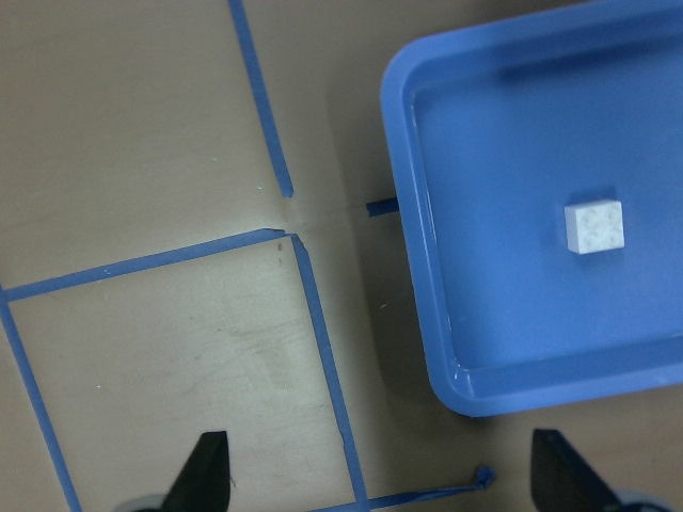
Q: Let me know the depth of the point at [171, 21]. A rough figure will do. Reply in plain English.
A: Estimated at 35 cm.
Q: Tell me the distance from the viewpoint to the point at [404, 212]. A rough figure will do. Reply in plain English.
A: The point at [404, 212] sits about 34 cm away.
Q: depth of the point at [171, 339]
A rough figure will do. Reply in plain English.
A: Its depth is about 39 cm.
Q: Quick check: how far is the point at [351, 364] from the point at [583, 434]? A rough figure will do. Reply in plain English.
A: That's roughly 20 cm.
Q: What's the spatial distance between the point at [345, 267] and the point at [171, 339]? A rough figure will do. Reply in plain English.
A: The distance is about 15 cm.
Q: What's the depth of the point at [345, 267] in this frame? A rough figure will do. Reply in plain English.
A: It's 38 cm away.
